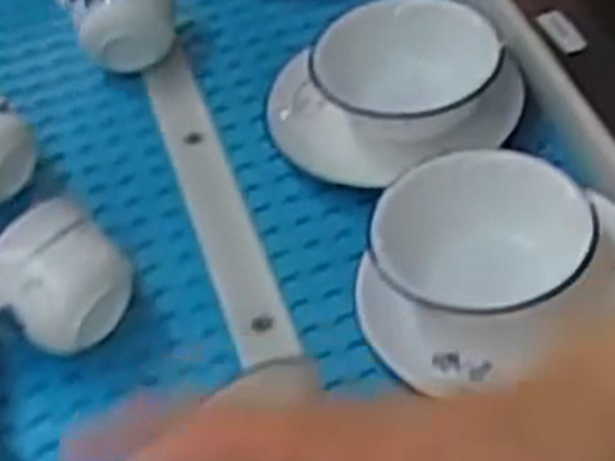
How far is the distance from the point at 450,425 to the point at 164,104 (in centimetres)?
48.4

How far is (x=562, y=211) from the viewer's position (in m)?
0.58

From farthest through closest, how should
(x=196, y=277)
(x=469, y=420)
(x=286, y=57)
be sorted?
(x=286, y=57) > (x=196, y=277) > (x=469, y=420)

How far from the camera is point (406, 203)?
1.989 ft

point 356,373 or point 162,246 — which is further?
point 162,246

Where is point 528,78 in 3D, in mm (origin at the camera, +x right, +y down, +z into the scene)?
(134, -92, 709)

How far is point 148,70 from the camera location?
0.79 m

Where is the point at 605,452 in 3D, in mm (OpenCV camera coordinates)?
(88, 66, 342)

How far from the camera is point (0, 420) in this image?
0.61 metres

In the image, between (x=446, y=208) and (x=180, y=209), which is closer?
(x=446, y=208)

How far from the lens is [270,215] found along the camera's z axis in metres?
0.69

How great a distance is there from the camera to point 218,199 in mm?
702

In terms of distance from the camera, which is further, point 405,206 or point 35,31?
point 35,31

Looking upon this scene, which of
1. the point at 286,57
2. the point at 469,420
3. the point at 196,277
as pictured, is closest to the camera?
the point at 469,420

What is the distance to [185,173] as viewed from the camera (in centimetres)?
72.1

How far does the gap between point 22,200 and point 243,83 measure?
15.9 centimetres

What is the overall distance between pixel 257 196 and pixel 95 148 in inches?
4.81

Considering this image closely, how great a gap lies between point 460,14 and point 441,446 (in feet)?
1.50

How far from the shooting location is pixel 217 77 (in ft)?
2.55

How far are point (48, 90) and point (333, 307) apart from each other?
11.01 inches

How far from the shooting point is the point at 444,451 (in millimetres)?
312

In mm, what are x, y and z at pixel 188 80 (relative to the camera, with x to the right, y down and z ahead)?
(-78, -99, 784)

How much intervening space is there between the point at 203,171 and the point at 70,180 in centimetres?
8.8
